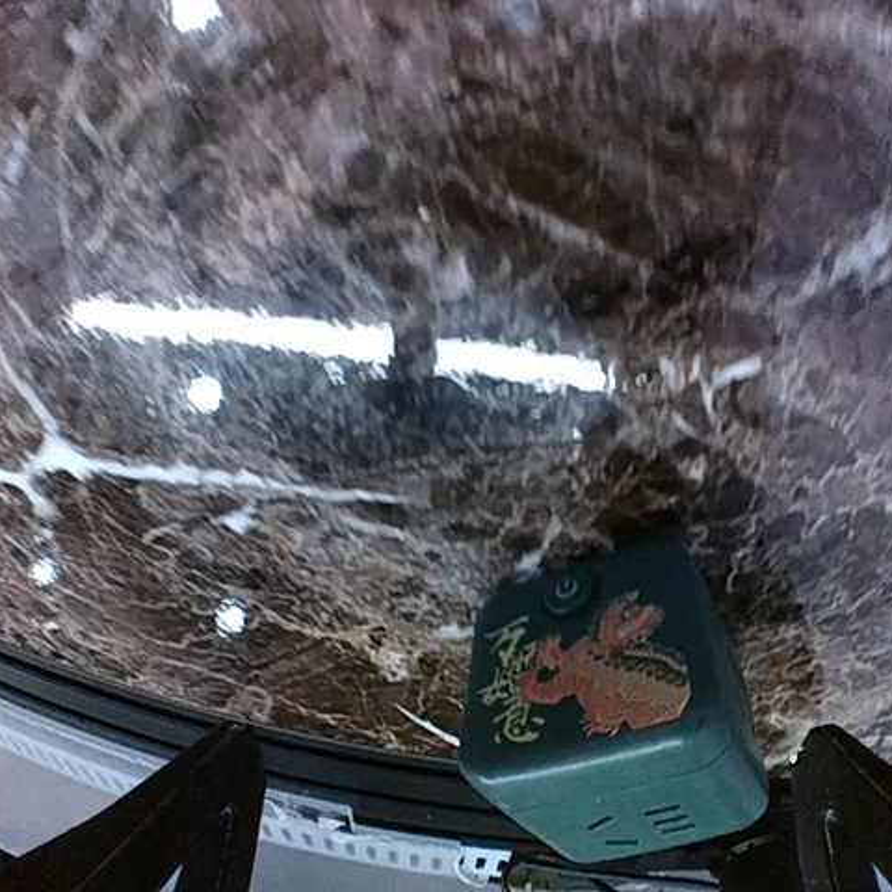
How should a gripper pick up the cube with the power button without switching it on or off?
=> Grip it by two opposite sides and keep clear of the round button on top.
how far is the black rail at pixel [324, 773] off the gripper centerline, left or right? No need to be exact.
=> left: 8 cm
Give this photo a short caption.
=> Green cube socket on brown marble
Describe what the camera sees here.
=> A dark green cube with a power button, a red and gold design and gold Chinese characters sits on a glossy brown marbled surface with white veins. Bright lights reflect off the surface, and a black edge runs along the lower part of the view. Black gripper fingers show at the bottom corners.
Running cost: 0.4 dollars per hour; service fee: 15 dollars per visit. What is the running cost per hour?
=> The running cost is 0.4 dollars per hour.
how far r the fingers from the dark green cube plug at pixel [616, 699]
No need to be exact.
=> about 3 cm
